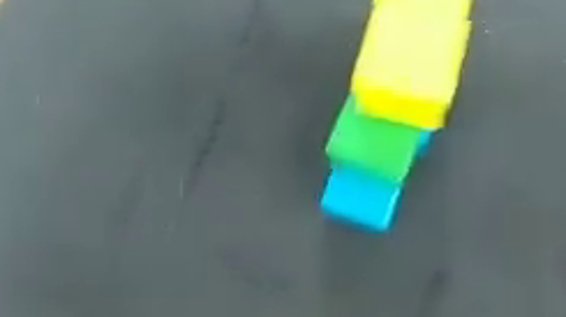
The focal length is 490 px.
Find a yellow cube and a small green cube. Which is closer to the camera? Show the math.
Yellow cube: pixel (410, 61), depth ≈ 14.5 cm
Small green cube: pixel (375, 146), depth ≈ 17.5 cm
Compare the depths: 14.5 < 17.5
Closer: yellow cube
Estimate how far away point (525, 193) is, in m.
0.222
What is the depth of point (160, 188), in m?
0.244
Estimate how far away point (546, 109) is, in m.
0.225
